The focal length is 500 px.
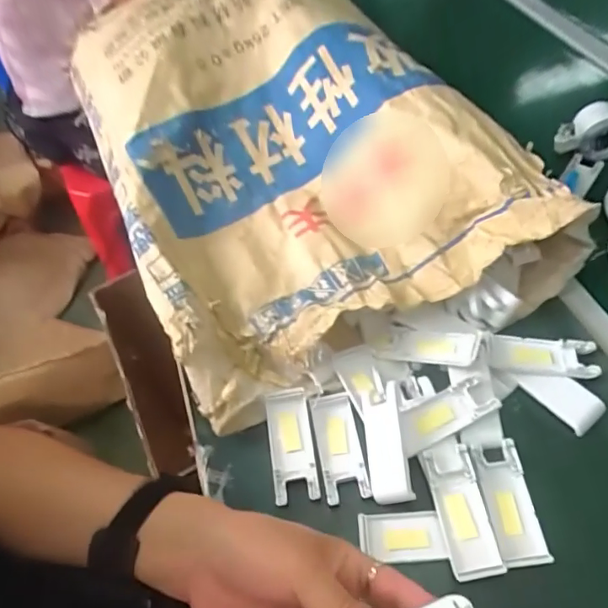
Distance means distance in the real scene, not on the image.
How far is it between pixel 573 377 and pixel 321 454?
0.250m

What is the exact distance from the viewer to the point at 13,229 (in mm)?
2140

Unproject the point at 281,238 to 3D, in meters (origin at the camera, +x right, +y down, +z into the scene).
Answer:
(-0.025, -0.074, 0.589)

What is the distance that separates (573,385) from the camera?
45.1 centimetres

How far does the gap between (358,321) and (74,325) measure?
1509mm

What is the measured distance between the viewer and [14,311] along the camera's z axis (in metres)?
1.917

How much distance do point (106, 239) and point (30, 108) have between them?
13.91 inches

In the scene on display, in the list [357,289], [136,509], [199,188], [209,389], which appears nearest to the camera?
[136,509]

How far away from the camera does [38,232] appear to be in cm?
219.2

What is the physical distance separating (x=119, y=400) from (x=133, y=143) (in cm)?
100.6

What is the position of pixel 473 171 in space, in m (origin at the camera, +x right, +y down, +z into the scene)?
(0.171, -0.132, 0.503)

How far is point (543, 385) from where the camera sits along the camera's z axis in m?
0.461

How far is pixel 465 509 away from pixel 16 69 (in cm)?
127.3

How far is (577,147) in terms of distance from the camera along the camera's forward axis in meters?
0.677

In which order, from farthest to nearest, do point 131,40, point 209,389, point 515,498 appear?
point 131,40
point 209,389
point 515,498

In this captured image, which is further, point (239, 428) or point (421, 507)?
point (239, 428)

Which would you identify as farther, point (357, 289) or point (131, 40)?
point (131, 40)

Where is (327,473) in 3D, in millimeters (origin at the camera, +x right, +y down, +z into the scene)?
(21, 152, 438)

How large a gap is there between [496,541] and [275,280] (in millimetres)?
339

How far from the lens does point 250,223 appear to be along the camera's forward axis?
616mm

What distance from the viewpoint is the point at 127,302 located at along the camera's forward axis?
106.3 cm

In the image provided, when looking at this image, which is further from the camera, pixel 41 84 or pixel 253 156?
pixel 41 84

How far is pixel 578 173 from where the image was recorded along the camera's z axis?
2.147 ft
